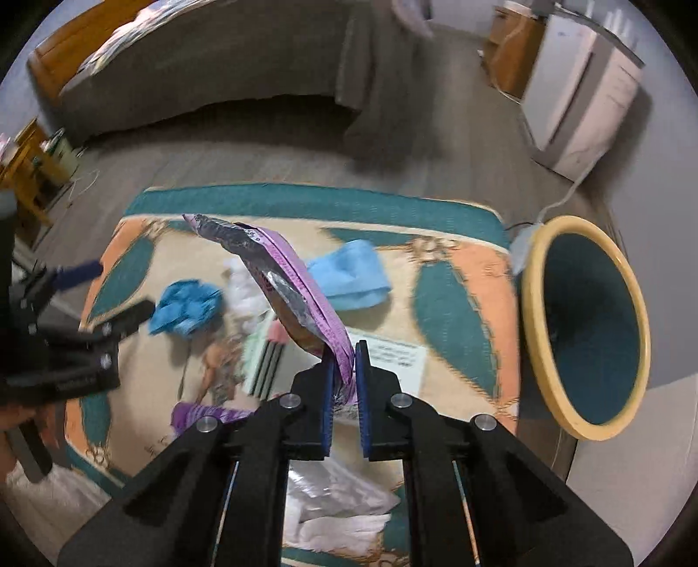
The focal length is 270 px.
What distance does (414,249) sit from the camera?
0.808 ft

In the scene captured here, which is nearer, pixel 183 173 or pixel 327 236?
pixel 327 236

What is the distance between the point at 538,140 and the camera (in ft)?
2.08

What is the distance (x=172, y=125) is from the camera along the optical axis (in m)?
0.78

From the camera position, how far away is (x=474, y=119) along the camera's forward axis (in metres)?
0.76

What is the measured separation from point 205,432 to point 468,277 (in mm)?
238

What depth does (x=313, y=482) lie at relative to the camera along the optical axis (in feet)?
0.51

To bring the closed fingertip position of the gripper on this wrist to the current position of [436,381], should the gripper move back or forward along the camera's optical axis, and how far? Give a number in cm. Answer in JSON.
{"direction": "forward", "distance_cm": 7.0}

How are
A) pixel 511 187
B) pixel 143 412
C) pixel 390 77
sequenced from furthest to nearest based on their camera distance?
pixel 511 187, pixel 390 77, pixel 143 412

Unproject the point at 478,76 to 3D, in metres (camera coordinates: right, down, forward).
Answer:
(0.731, -1.145, 1.001)

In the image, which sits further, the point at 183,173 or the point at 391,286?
the point at 183,173

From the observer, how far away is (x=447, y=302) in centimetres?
22.7

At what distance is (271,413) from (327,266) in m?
0.17

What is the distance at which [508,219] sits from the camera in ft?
1.85

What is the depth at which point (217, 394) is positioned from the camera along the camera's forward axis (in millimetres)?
204

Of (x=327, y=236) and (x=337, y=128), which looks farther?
(x=337, y=128)

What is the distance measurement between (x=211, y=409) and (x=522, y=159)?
1.00 metres

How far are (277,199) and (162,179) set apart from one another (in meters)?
0.67

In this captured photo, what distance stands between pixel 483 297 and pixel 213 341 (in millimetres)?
253

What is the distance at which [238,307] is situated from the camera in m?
0.21

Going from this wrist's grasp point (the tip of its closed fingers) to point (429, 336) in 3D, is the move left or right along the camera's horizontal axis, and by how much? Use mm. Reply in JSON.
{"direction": "right", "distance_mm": 70}

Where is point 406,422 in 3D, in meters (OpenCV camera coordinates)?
(0.018, 0.040, 0.071)

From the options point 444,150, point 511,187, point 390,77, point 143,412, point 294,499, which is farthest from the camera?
point 444,150

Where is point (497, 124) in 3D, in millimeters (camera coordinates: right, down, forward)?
(582, -617, 767)

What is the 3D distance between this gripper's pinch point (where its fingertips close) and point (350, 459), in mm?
110

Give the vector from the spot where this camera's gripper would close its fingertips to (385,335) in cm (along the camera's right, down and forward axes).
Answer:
(3.2, 0.5, 9.2)

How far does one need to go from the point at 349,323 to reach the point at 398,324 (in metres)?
0.04
